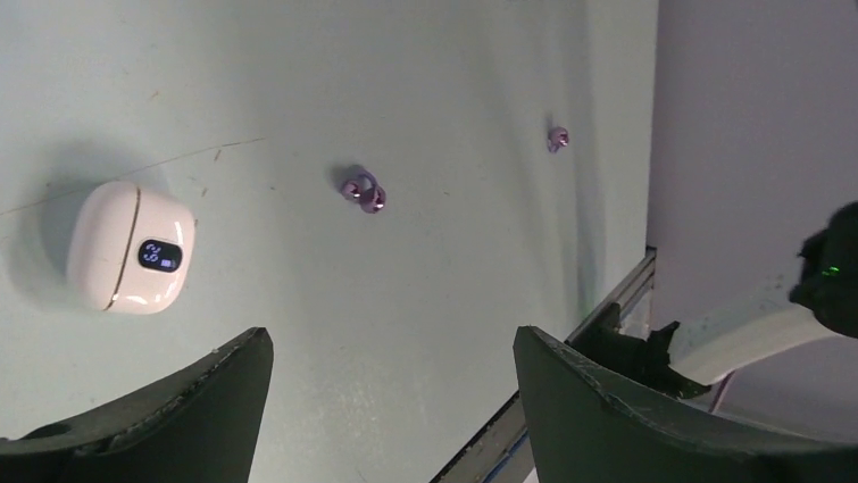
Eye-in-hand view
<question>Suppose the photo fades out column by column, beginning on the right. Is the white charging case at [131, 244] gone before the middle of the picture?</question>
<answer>no</answer>
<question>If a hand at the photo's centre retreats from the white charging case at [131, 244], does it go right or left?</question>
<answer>right</answer>
